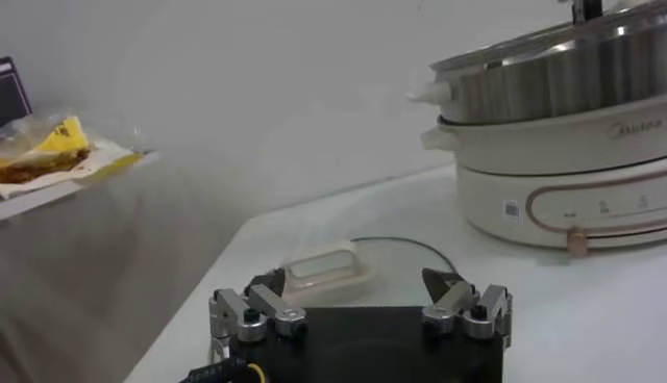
Looking through the camera, pixel x=255, y=126 is about 29.7 inches away.
Seen from the camera, pixel x=626, y=280 lies at a depth of 11.9 inches.
Comparing pixel x=262, y=141 and pixel x=26, y=210, the smaller distance from the camera belongs to pixel x=26, y=210.
